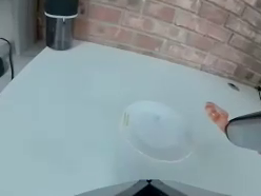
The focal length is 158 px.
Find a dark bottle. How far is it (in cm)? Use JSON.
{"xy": [60, 2], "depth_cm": 33.2}
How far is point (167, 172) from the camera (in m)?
0.237
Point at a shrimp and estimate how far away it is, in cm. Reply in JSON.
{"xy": [216, 115], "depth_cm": 16.3}
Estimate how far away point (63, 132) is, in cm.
23.4
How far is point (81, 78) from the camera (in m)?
0.355
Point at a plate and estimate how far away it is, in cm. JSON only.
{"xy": [156, 129], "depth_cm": 30.1}
